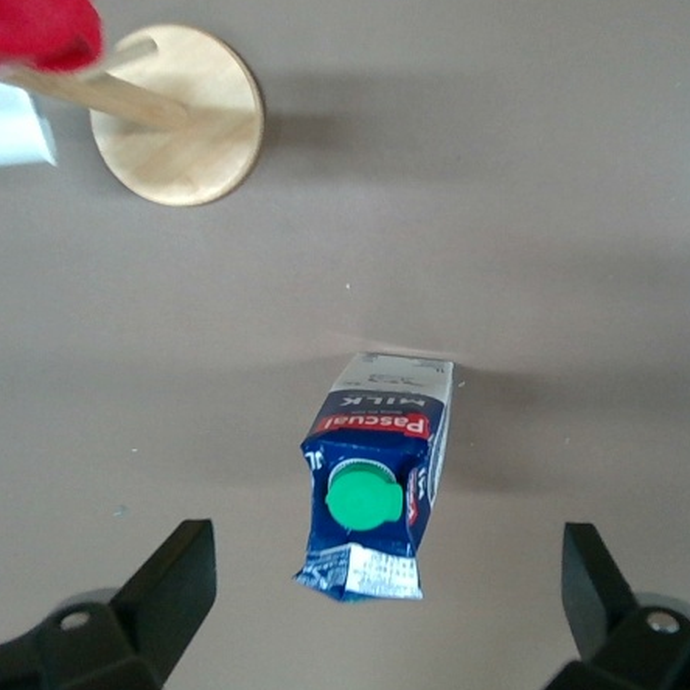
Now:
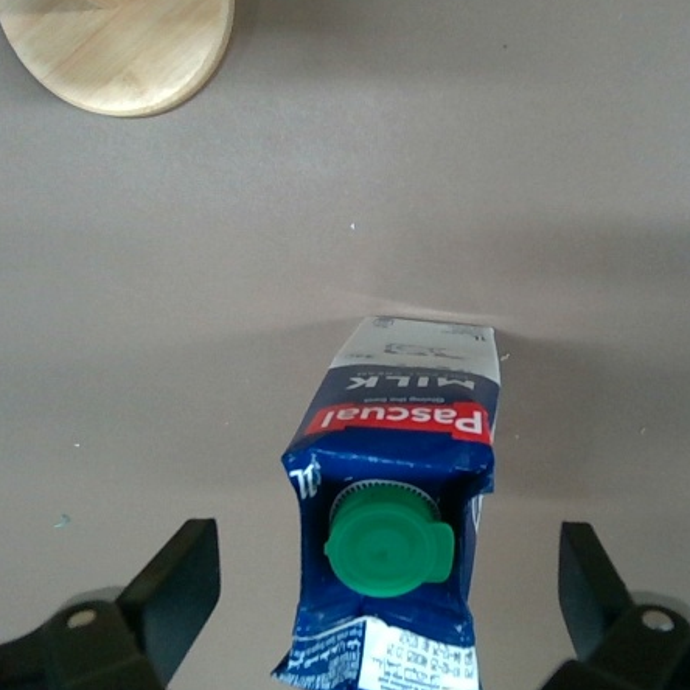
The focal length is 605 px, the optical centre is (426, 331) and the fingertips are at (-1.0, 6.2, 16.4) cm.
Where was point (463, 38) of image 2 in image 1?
[429, 150]
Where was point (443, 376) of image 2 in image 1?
[405, 397]
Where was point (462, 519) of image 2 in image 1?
[407, 482]
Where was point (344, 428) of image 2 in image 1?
[338, 428]
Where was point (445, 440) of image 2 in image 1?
[400, 436]
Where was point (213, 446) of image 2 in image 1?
[240, 451]
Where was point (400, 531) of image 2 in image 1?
[370, 489]
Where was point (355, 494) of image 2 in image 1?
[344, 468]
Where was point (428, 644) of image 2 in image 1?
[387, 558]
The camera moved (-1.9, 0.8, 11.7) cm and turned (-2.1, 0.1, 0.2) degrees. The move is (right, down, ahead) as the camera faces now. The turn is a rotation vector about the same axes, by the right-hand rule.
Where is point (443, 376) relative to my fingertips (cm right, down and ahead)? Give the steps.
In image 1: (405, 397)
Lens distortion: small
Without the rotation = (405, 397) rotated by (2.1, -0.1, -0.2) degrees = (404, 375)
Shift in x = 404 - 443 = -39 px
Pixels from centre = 404 - 426 = -22 px
Depth = (focal length × move right - pixels from centre × move ahead) / shift = (605 × (-1.9) - (-22) × 11.7) / (-39) = (-1149.5 - (-257.4)) / (-39) = -892.1 / (-39) = 22.9 cm
Right of the camera = (x - centre x) × depth / focal length = (443 - 426) × 22.9 / 605 = 0.6 cm
Down from the camera = (y - centre y) × depth / focal length = (376 - 331) × 22.9 / 605 = 1.7 cm
From the fingertips = (right, down, depth) - fingertips = (0.6, 1.7, 22.9) - (-1.0, 6.2, 16.4) = (1.6, -4.5, 6.5) cm
Would the fingertips close on that exact spot? no
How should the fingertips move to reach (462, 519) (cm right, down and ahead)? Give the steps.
In image 1: (407, 482)
Lens distortion: small
Without the rotation = (407, 482) rotated by (2.1, -0.1, -0.2) degrees = (407, 459)
Shift in y = 459 - 519 = -60 px
Pixels from centre = 459 - 331 = 128 px
Depth = (focal length × move down - pixels from centre × move ahead) / shift = (605 × 0.8 - 128 × 11.7) / (-60) = (484 - 1497.6) / (-60) = -1013.6 / (-60) = 16.9 cm
Right of the camera = (x - centre x) × depth / focal length = (462 - 426) × 16.9 / 605 = 1.0 cm
Down from the camera = (y - centre y) × depth / focal length = (519 - 331) × 16.9 / 605 = 5.3 cm
From the fingertips = (right, down, depth) - fingertips = (1.0, 5.3, 16.9) - (-1.0, 6.2, 16.4) = (2.0, -0.9, 0.5) cm
Would the fingertips close on that exact spot? maybe
